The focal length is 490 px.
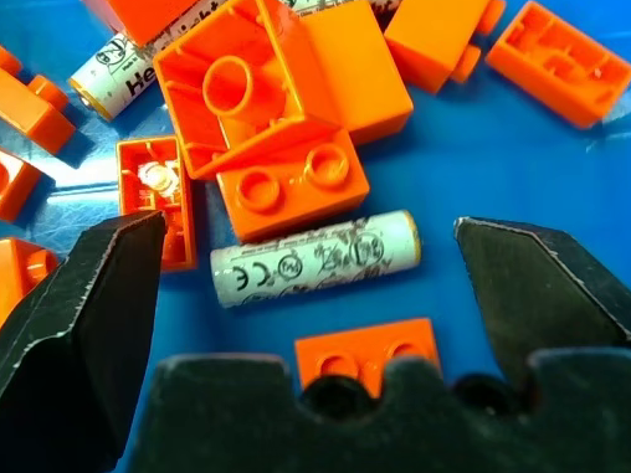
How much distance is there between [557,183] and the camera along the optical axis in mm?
126

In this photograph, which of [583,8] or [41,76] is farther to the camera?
[583,8]

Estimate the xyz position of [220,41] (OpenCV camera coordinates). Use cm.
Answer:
(-2.1, -4.2, 10.4)

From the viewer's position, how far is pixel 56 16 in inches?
4.85

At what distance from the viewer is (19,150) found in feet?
0.381

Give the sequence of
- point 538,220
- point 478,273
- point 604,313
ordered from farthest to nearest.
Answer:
point 538,220, point 478,273, point 604,313

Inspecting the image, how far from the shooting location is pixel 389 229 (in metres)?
0.108

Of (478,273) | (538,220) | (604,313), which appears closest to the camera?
(604,313)

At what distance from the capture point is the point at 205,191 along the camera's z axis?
11.8 centimetres

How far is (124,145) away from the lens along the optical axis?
0.353 feet

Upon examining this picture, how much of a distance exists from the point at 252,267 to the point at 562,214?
7.7 centimetres

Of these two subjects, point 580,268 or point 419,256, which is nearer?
point 580,268

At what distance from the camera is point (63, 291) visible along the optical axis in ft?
0.208

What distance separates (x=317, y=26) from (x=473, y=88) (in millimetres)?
44

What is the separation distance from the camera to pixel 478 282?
100 millimetres

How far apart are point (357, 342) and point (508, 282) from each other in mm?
34

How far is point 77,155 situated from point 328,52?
0.067 meters

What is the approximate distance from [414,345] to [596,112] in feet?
0.229

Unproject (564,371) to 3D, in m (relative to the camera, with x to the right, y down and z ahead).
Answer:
(0.026, 0.014, 0.054)

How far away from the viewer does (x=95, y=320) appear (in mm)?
63

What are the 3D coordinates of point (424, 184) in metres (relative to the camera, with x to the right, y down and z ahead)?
(0.027, -0.013, 0.123)

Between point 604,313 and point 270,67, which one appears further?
point 270,67

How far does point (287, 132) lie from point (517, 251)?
4.7cm
